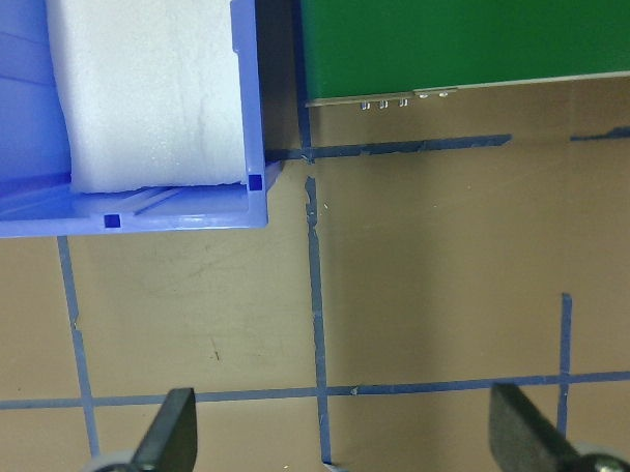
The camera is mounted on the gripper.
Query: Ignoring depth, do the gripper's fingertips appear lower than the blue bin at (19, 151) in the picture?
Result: yes
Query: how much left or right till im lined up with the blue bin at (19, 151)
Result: left by 224 millimeters
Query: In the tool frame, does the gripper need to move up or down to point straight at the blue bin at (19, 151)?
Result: up
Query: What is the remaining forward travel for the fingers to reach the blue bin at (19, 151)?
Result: roughly 206 millimeters
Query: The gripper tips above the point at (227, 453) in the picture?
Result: yes
